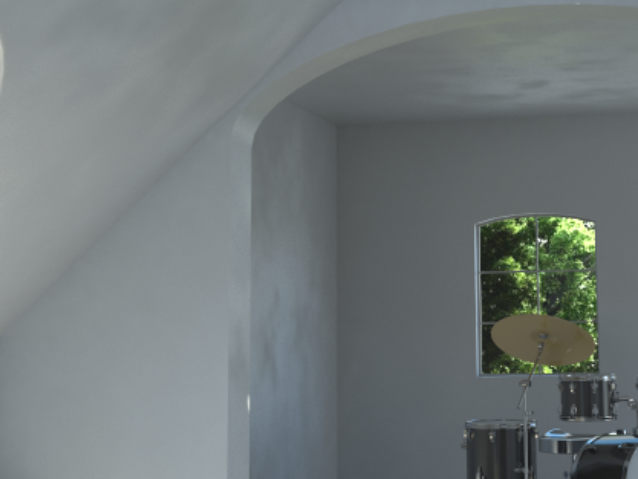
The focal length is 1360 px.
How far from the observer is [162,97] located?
5.19 m

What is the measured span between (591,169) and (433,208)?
50.7 inches

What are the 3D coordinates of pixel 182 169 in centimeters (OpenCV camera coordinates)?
(-57, -30, 581)

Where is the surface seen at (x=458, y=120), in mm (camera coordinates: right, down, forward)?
(1102, -944, 10699)

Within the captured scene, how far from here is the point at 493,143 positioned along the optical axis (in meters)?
10.7

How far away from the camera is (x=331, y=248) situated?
35.5 ft

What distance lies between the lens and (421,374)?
10.7 metres

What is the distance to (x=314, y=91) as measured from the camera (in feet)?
30.8

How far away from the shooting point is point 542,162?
1053 cm

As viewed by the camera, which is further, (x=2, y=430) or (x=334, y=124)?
(x=334, y=124)

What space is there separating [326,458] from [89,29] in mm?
6658

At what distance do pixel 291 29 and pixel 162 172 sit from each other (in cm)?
82

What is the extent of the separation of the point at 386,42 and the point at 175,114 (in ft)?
3.24

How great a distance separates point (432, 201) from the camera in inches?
424

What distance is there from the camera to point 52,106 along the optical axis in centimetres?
465

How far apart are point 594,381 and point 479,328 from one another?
2688 mm

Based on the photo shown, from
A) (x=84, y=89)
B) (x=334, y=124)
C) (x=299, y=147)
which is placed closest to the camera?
(x=84, y=89)

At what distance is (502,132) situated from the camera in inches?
419

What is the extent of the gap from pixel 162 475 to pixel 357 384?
5.19 metres

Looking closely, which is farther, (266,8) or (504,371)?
(504,371)

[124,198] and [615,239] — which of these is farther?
[615,239]

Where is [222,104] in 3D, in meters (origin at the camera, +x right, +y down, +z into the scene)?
(-0.40, -0.56, 5.65)

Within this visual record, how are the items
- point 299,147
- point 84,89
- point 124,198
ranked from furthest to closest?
point 299,147 > point 124,198 > point 84,89
